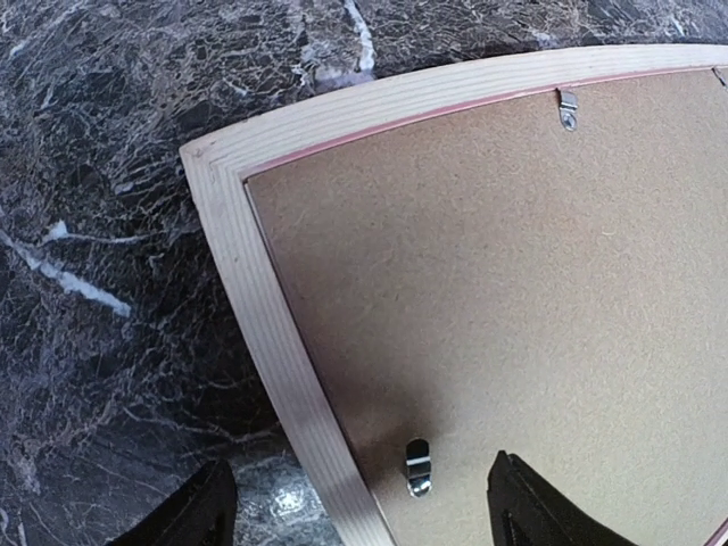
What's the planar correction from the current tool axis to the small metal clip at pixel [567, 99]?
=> 0.080 meters to the right and 0.098 meters up.
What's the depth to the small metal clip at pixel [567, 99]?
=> 0.126 meters.
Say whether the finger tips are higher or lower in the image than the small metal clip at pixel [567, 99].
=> Lower.
